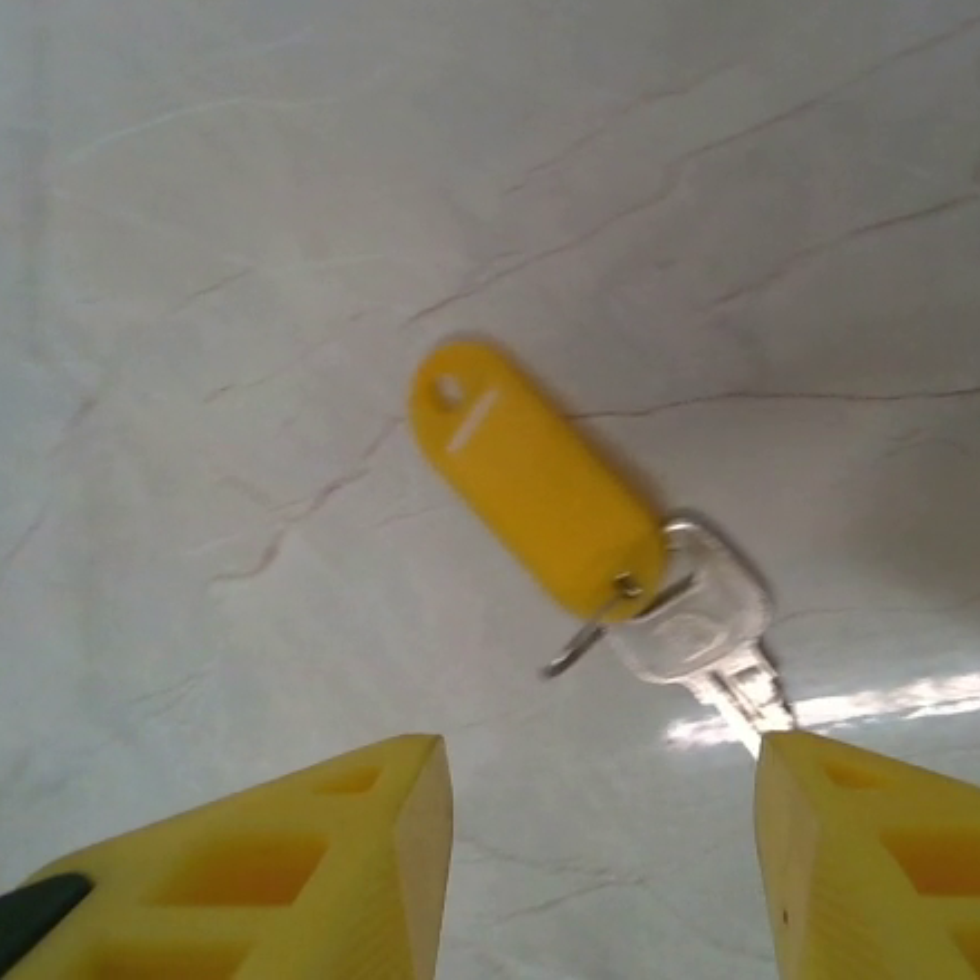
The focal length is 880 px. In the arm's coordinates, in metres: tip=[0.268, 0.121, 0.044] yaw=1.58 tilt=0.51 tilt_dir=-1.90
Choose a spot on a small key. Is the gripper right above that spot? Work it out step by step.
Small key: pixel (699, 619)
Spot straight below the gripper: (715, 633)
Offset right in the picture ≈ -0.003 m
Offset up in the picture ≈ 0.001 m
Picture right, in the arm's axes = (cos(yaw), sin(yaw)) = (cos(1.58), sin(1.58)) = (-0.009, 1.000)
Picture up, in the arm's axes = (-sin(yaw), cos(yaw)) = (-1.000, -0.009)
Move = offset right × picture right + offset up × picture up = -0.003 × (-0.009, 1.000) + 0.001 × (-1.000, -0.009) = (-0.001, -0.003) m
Goal = tip + move = (0.268, 0.121) + (-0.001, -0.003) = (0.267, 0.118) m
Distance to move = √((-0.001)² + (-0.003)²) = 0.003 m
Lined up (within 0.02 m)? 0.003 < 0.02, so yes
